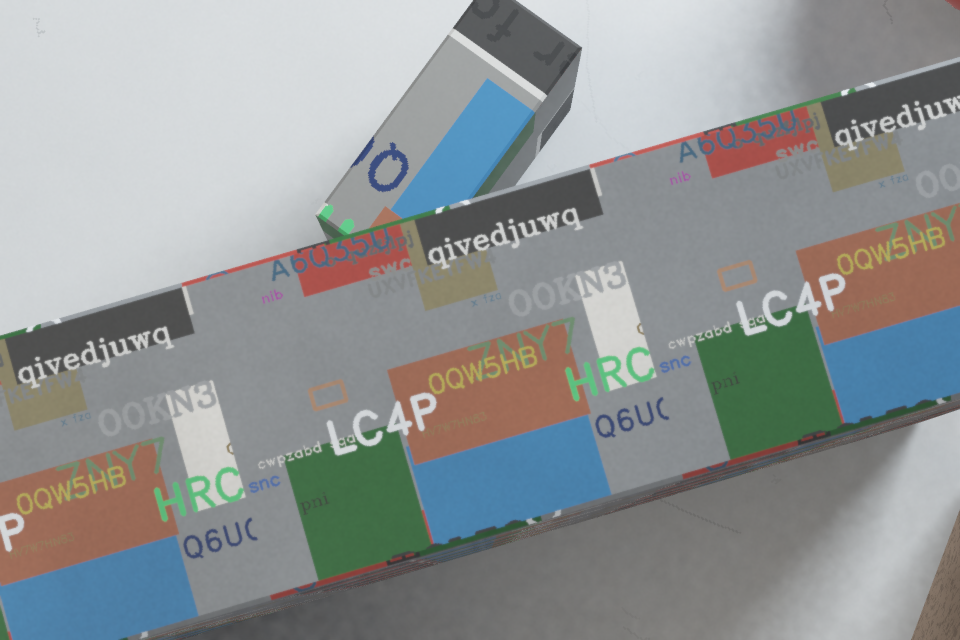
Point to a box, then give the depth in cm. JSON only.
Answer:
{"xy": [462, 120], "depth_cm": 62.5}

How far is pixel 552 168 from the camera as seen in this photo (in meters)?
0.712

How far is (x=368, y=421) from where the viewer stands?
40.4 cm

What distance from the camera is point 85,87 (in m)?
0.714

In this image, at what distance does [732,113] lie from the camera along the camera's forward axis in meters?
0.714

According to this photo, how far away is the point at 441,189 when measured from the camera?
0.624m

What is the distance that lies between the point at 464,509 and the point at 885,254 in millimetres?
76

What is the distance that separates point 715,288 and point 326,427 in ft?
0.209

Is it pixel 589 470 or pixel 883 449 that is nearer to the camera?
pixel 589 470

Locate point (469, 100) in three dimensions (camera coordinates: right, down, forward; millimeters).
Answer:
(-2, -52, 626)

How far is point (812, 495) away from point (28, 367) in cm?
34.1

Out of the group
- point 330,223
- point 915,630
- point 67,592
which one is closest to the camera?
point 67,592

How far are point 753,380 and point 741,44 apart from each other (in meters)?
0.324

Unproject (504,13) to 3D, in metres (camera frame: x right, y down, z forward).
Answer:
(0.006, -0.073, 0.628)

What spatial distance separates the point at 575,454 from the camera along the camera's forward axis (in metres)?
0.403

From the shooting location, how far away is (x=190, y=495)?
40.2cm

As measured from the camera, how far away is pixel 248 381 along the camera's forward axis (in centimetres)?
40.4
